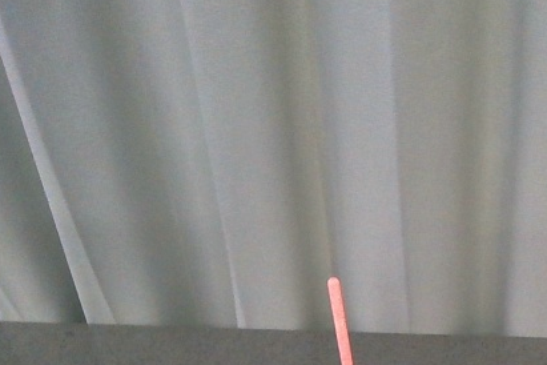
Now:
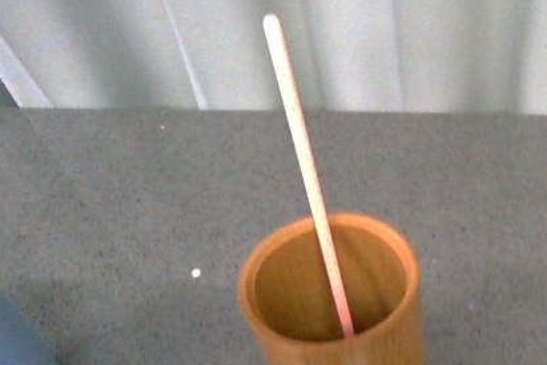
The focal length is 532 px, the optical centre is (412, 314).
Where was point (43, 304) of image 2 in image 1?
out of view
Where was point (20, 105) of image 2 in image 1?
[88, 322]
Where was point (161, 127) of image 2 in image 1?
[206, 341]
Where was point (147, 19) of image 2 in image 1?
[207, 260]
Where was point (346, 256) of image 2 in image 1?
out of view
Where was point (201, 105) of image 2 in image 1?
[240, 325]
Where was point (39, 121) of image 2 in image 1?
[102, 335]
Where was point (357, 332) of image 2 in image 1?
out of view
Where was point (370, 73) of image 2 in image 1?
[383, 303]
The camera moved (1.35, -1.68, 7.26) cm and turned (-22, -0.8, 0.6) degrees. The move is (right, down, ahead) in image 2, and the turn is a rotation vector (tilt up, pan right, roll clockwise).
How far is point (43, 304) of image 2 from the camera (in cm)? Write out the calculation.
Match in image 1: out of view, so can't triangulate
Depth ≈ 39.9 cm
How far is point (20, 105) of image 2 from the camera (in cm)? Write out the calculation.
Match in image 1: (88, 322)
Lens distortion: small
Corrected for the turn = (88, 322) rotated by (22, 0.8, -0.6) degrees = (75, 113)
Parallax in x = 75 - 20 = 55 px
Pixels from centre = 75 - 412 = -337 px
Depth = (focal length · move right - pixels from centre · move ahead) / parallax = (532 · 1.35 - (-337) · 7.26) / 55 = (718.2 - (-2446.62)) / 55 = 3164.82 / 55 = 57.5 cm
